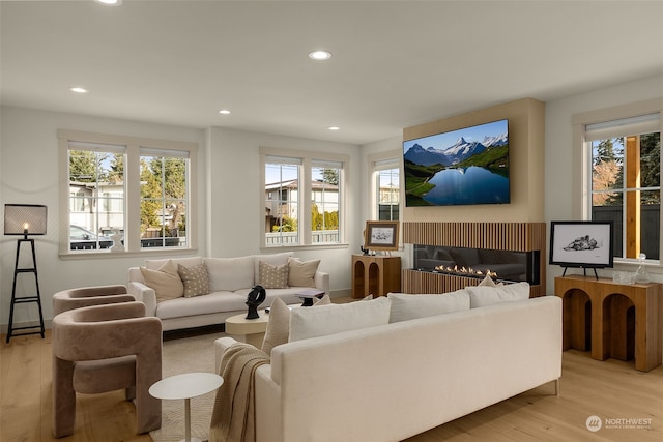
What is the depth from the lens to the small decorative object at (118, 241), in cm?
556.2
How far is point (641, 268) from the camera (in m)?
3.941
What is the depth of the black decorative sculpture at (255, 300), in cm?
377.3
